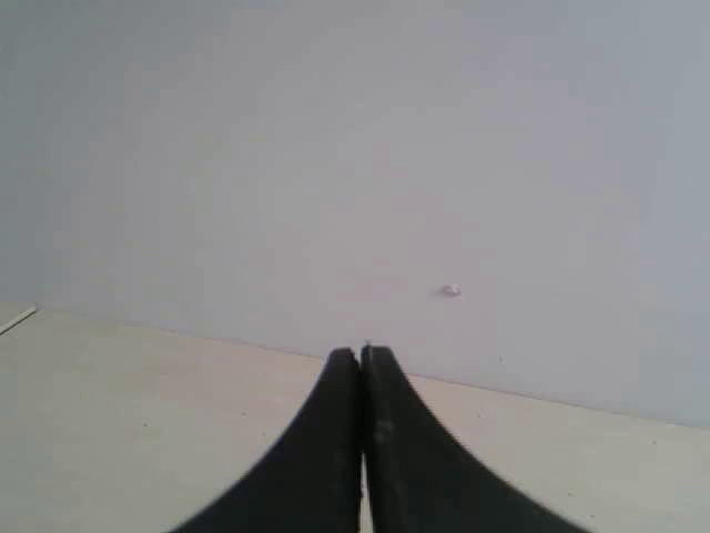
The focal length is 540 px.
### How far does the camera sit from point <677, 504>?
around 55.4 cm

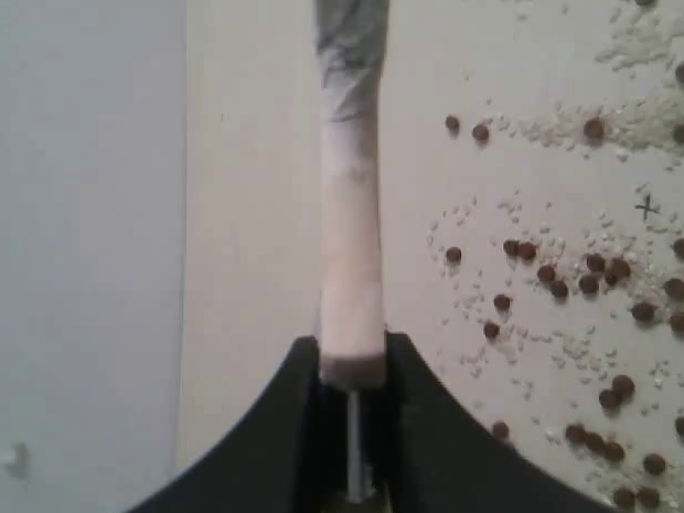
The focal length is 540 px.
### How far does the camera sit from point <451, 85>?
around 28.0 cm

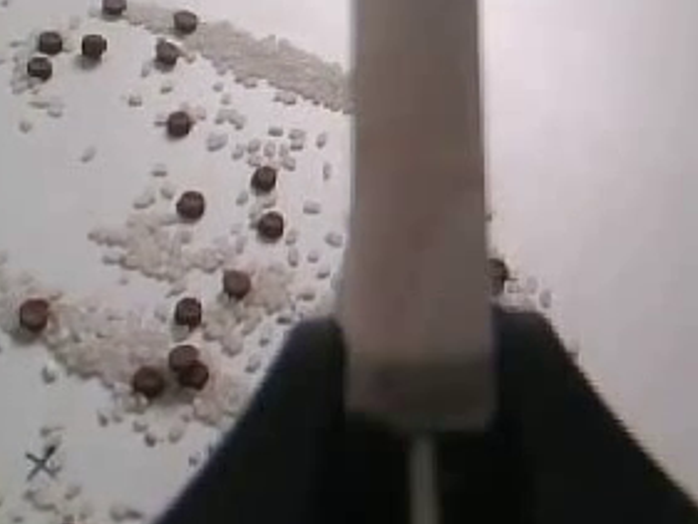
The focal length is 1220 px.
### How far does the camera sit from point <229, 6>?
around 40.5 cm

